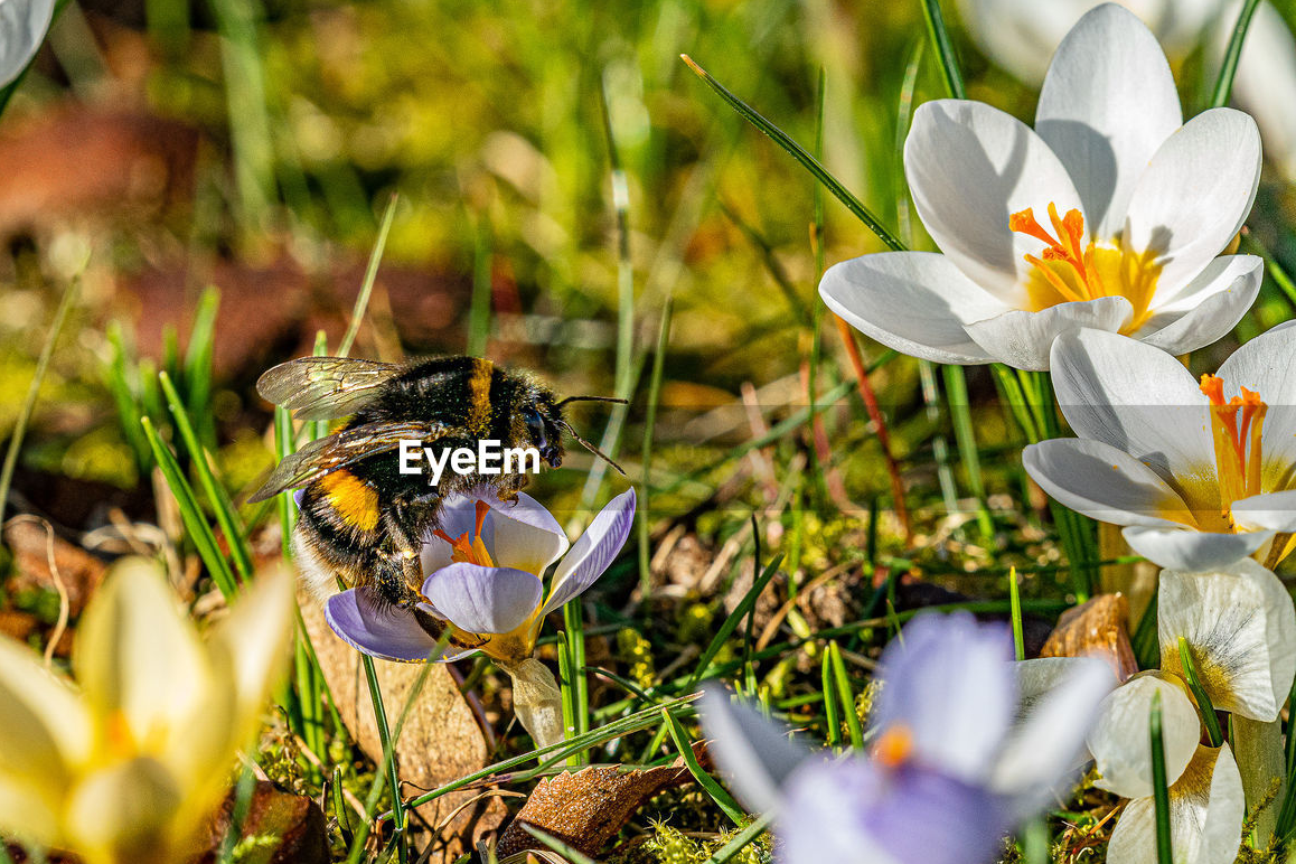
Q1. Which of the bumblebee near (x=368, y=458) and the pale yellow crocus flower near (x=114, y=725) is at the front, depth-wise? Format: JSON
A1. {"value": "pale yellow crocus flower"}

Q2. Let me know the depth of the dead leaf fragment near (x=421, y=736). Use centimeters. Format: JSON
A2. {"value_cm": 14.9}

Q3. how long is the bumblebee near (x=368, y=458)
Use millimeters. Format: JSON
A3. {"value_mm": 31}

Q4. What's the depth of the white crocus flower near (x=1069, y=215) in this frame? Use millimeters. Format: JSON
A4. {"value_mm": 147}

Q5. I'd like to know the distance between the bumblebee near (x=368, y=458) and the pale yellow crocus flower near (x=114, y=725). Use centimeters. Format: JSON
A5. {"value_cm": 3.8}

